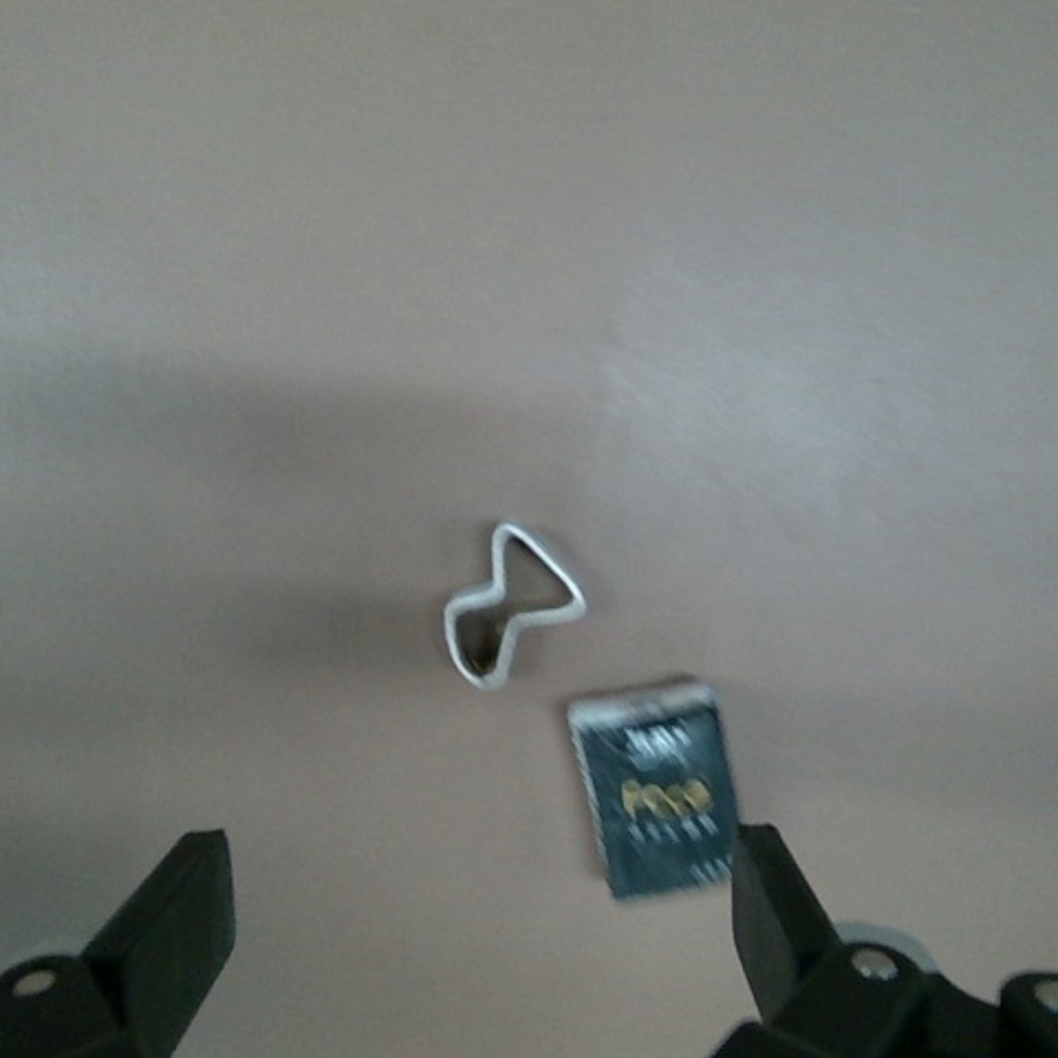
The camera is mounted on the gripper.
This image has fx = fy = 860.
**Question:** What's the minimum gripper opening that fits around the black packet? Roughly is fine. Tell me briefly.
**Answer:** About 5cm.

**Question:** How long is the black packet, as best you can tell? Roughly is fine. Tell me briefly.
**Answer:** close to 7cm

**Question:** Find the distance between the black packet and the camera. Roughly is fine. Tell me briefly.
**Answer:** About 30cm from the camera.

